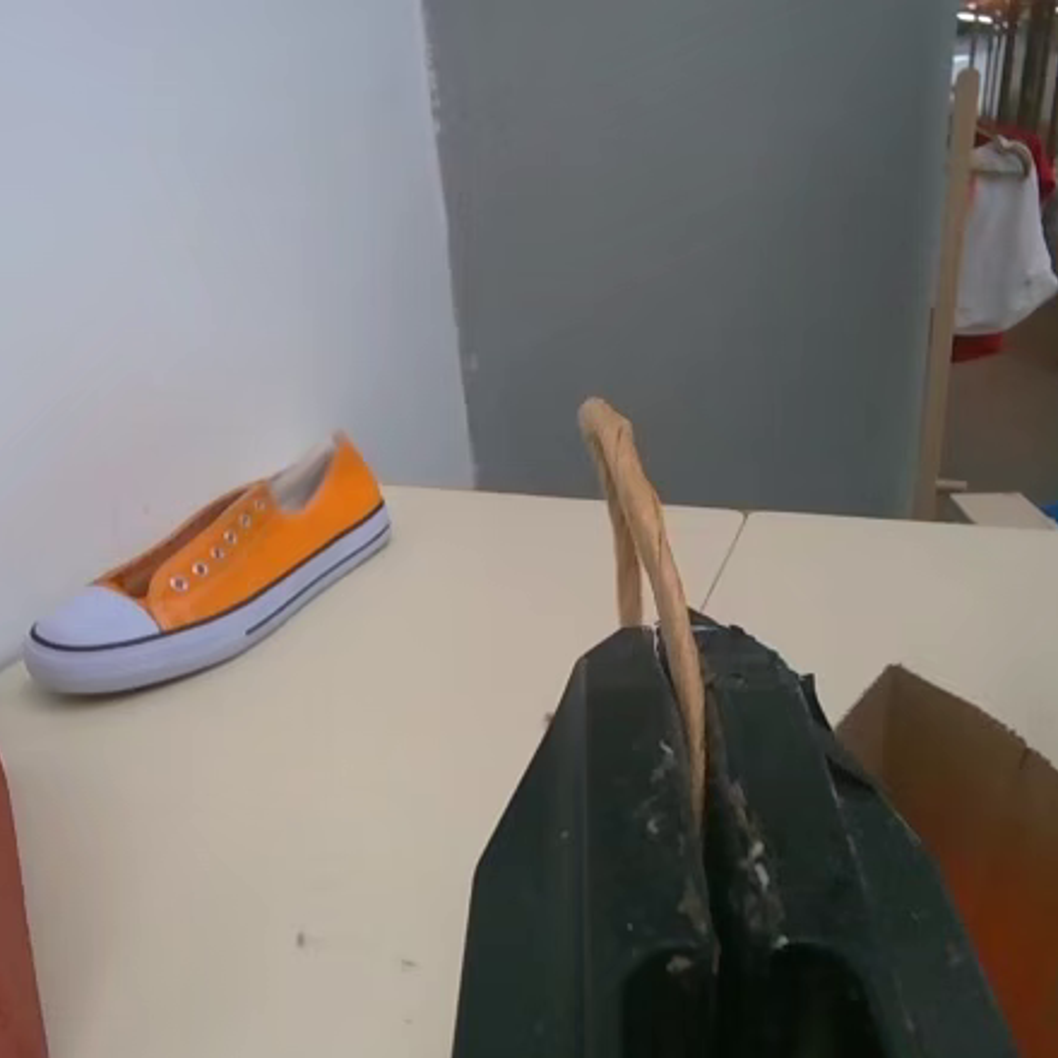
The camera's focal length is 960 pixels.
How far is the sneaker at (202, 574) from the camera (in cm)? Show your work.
Physical size ≈ 7.8 cm
Opposite edges: (174, 531), (249, 646)
Apparent size = √((249 - 174)² + (646 - 531)²) = 137 px
Depth = focal length · physical size / apparent size = 960 · 7.8 / 137 = 54.7 cm
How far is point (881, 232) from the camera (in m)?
0.915
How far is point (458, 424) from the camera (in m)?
0.965
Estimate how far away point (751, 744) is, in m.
0.068
